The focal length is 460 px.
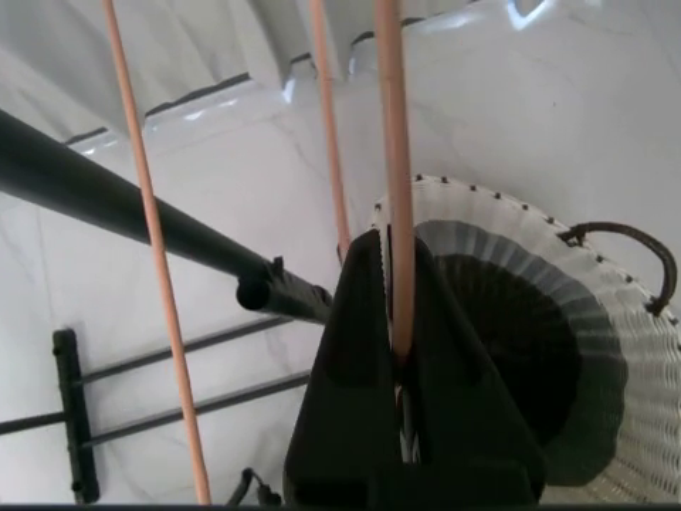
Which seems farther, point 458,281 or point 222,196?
point 222,196

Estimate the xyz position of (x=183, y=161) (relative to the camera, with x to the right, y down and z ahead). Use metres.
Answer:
(-0.399, -0.241, 1.178)

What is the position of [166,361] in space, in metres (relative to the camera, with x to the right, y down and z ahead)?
(-0.409, 0.249, 1.085)

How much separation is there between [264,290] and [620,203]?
0.970m

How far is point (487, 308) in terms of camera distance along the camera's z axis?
0.949m

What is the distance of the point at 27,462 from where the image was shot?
1.093m

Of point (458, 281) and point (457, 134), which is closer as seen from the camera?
point (458, 281)

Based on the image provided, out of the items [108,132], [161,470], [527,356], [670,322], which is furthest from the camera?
[108,132]

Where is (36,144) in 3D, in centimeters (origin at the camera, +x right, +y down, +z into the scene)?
(-9.3, -3.4, 14.0)

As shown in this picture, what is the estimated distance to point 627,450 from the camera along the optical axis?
2.027 feet

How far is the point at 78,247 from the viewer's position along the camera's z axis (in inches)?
46.34

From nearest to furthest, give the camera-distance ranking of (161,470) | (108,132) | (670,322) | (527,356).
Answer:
(670,322) → (527,356) → (161,470) → (108,132)

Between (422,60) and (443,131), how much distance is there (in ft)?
0.646

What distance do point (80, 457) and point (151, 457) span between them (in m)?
0.156

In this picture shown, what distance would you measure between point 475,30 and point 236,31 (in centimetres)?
58.1

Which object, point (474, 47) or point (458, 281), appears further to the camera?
point (474, 47)

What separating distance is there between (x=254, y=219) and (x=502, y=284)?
1.943 ft

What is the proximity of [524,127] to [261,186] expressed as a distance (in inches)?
25.25

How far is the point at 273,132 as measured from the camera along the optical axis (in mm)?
1158

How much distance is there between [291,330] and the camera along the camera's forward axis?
105.9 centimetres

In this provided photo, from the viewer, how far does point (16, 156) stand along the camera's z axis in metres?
0.131

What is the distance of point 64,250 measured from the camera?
1181mm

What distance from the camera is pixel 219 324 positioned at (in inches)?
42.91
